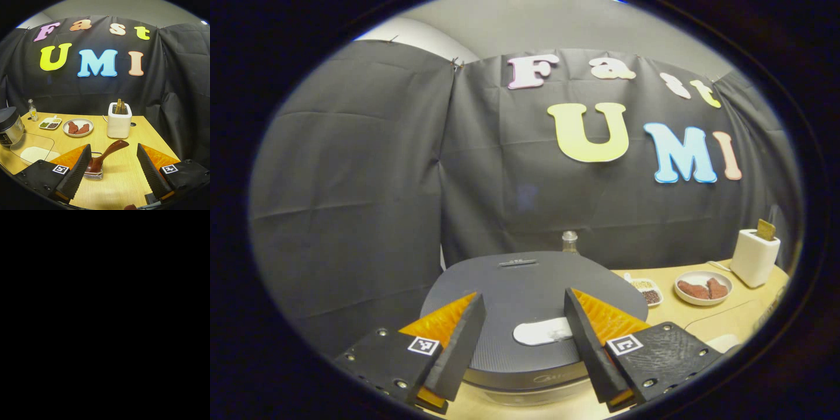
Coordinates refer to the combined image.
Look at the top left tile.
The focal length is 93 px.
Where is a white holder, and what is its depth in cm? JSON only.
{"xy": [118, 125], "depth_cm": 45.0}
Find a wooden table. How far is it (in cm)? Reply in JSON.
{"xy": [130, 139], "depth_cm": 48.1}
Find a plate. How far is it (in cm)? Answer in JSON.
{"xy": [78, 127], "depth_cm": 55.7}
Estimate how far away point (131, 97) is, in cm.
93.6
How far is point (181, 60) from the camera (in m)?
0.57
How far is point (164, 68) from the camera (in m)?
0.80
